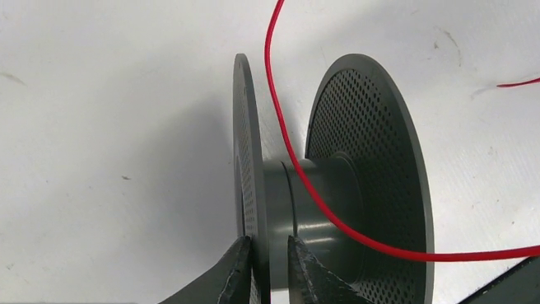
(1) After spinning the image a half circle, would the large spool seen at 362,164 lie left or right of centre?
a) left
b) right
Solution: a
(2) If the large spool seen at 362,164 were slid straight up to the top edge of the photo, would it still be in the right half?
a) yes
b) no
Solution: a
